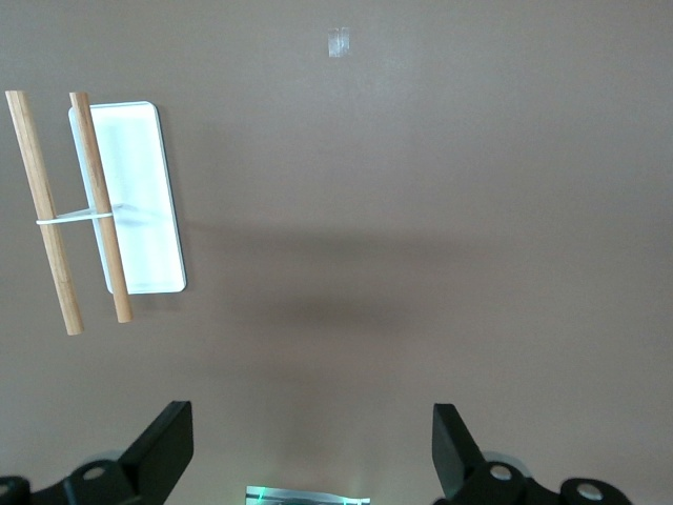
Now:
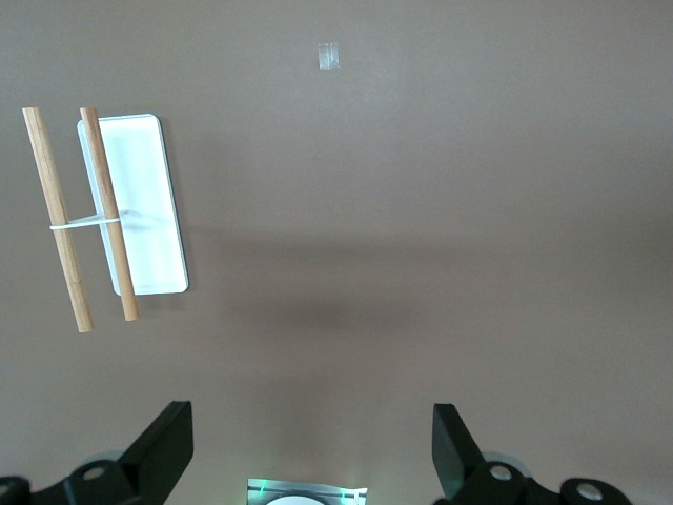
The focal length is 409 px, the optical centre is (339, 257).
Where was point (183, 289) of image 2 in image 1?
[180, 289]
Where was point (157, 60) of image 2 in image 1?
[154, 43]
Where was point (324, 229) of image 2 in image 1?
[330, 227]
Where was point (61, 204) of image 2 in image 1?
[48, 197]
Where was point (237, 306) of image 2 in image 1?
[237, 307]
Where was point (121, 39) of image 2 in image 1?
[116, 20]
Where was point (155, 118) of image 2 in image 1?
[152, 106]
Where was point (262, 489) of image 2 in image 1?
[260, 497]
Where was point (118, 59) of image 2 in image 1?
[112, 41]
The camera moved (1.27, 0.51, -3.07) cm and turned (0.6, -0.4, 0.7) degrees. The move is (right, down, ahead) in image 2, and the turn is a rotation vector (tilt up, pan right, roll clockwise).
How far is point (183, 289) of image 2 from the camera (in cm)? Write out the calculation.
Match in image 1: (180, 289)
Lens distortion: small
With the camera's turn undone = (180, 289) rotated by (-0.6, 0.4, -0.7) degrees = (184, 295)
Shift in y = 295 - 289 = 6 px, too small to triangulate
Depth ≈ 58.1 cm
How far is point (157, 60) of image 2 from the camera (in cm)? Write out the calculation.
Match in image 1: (154, 43)
Lens distortion: small
With the camera's turn undone = (154, 43) rotated by (-0.6, 0.4, -0.7) degrees = (156, 51)
Shift in y = 51 - 60 = -9 px, too small to triangulate
Depth ≈ 50.8 cm
